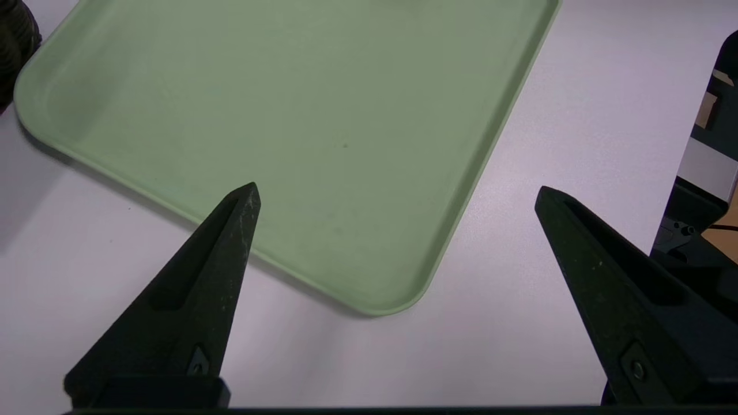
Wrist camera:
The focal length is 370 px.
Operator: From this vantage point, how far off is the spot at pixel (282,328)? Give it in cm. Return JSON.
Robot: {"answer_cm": 22.3}
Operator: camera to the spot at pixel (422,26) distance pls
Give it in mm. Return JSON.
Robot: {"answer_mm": 266}
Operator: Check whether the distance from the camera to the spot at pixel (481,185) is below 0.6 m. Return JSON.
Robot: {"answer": true}
